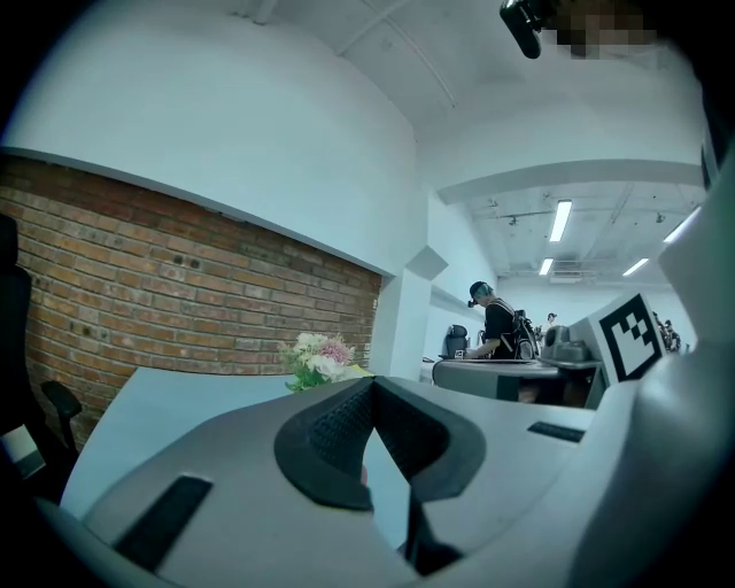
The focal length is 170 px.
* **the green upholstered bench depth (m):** No green upholstered bench visible.
